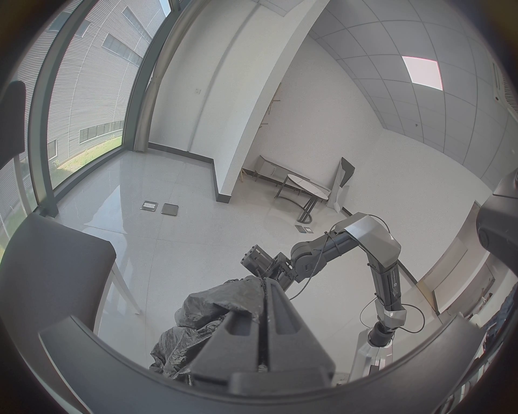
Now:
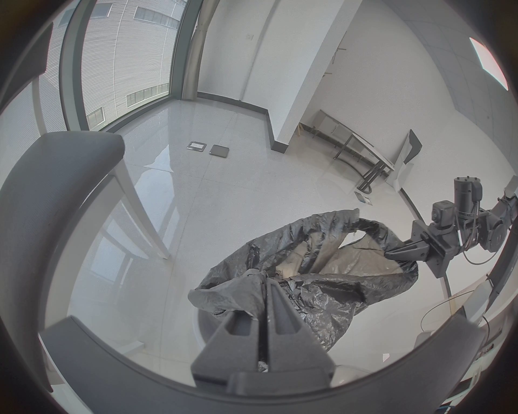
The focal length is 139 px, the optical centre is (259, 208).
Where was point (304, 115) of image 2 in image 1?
[244, 164]
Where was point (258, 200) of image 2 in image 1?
[207, 252]
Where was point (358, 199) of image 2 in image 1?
[299, 231]
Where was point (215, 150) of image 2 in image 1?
[166, 209]
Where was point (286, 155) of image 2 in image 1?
[231, 204]
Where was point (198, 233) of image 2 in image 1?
[160, 289]
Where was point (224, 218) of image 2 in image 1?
[180, 273]
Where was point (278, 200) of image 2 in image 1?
[225, 249]
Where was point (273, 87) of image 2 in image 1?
[217, 138]
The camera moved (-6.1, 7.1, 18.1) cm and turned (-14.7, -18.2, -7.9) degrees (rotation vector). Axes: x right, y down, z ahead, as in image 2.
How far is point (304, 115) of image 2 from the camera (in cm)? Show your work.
Same point in image 1: (244, 164)
Lens distortion: too large to triangulate
Depth by eye ~ 192.1 cm
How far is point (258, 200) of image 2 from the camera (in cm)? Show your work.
Same point in image 1: (207, 252)
Lens distortion: small
Corrected for the turn = (207, 252) rotated by (14.7, 18.2, 7.9) degrees = (252, 209)
Parallax in y = 209 - 200 = 9 px, too small to triangulate
Depth by eye ~ 76.5 cm
